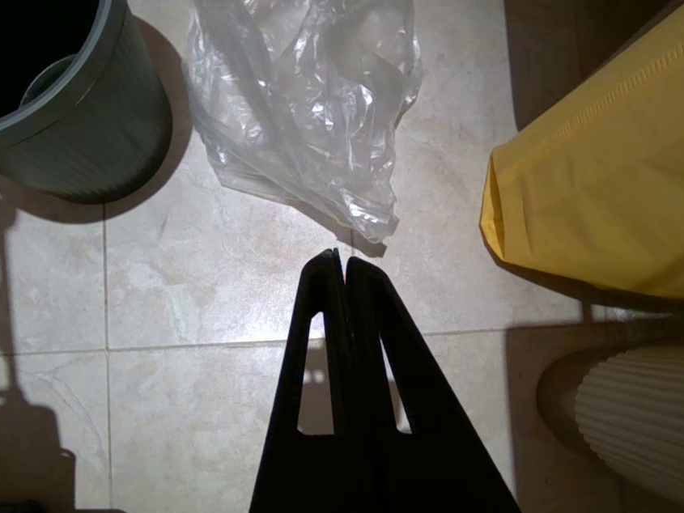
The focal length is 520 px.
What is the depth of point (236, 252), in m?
0.64
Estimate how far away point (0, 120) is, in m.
0.37
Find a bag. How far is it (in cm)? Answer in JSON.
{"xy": [303, 65], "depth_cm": 55.7}
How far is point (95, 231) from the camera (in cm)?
63.9
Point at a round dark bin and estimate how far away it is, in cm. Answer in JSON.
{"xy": [11, 83], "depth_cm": 60.2}
